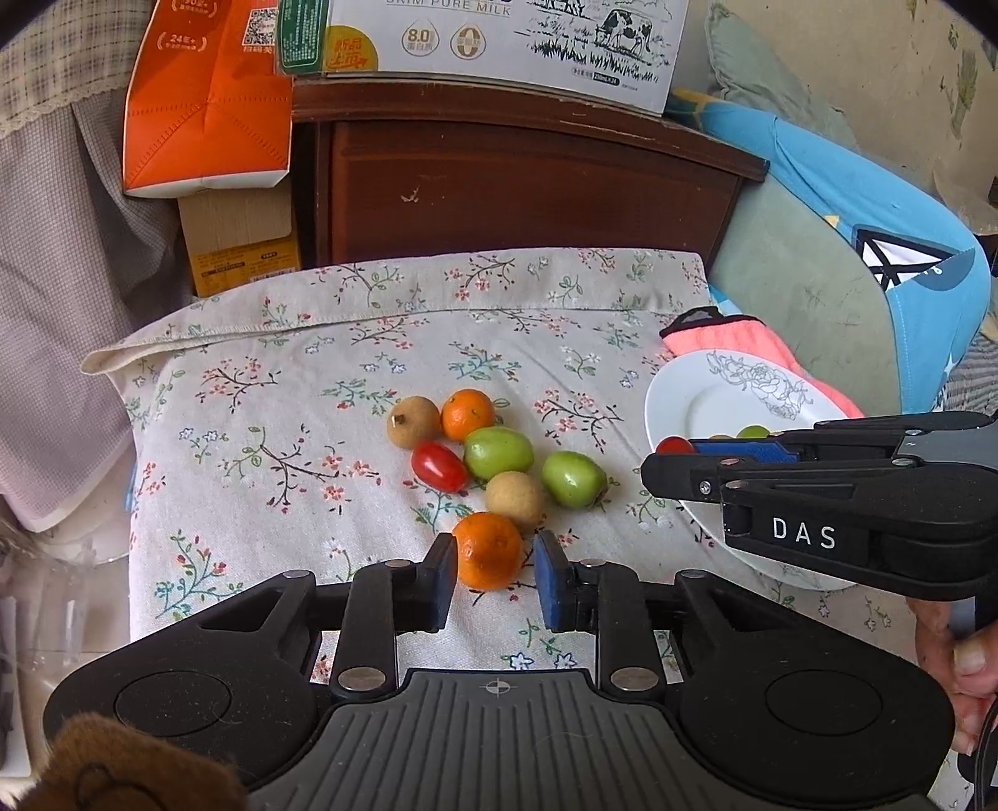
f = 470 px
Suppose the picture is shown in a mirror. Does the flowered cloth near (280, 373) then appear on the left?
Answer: No
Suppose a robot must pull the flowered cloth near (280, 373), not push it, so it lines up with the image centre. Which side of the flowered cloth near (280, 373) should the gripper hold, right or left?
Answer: Right
